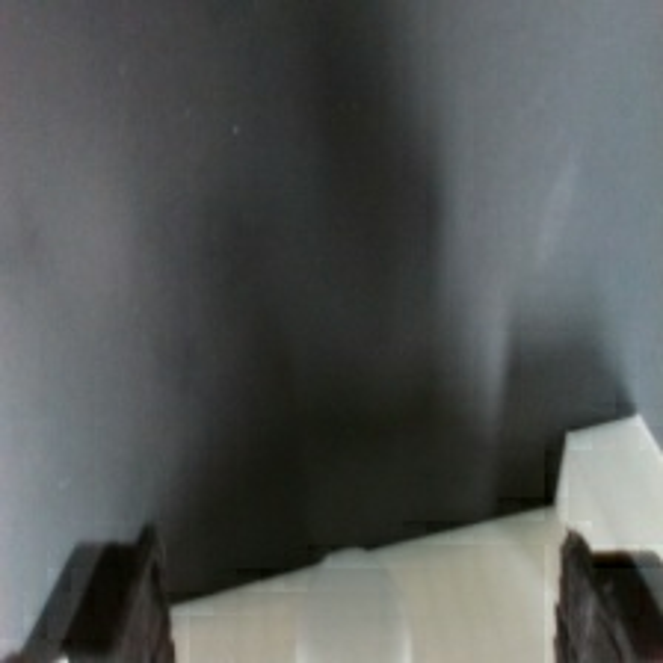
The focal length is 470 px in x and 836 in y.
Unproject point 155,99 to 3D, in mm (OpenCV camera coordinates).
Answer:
(-29, -21, 76)

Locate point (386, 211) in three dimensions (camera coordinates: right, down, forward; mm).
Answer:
(10, -12, 89)

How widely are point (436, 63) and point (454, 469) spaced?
0.058 meters

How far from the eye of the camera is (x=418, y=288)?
3.80 inches

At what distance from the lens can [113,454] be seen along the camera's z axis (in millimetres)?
97

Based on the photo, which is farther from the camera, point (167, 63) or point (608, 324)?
point (608, 324)

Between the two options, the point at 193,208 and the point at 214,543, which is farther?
the point at 214,543

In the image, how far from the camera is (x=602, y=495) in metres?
0.109

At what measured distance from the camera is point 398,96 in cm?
8.3

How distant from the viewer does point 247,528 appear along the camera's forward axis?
11.1 centimetres

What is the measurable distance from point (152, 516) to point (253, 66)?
0.202 feet

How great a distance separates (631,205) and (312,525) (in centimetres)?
8.1

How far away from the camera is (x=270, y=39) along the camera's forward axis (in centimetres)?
7.6

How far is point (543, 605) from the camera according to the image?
112 mm

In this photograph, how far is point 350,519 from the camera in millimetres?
115

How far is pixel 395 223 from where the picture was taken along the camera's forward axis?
9.1cm

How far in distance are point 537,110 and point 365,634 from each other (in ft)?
0.205

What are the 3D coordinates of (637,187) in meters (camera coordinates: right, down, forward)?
(0.063, -0.016, 0.098)

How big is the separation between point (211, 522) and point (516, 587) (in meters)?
0.074

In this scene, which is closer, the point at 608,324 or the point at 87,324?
the point at 87,324

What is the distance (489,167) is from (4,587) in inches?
4.57
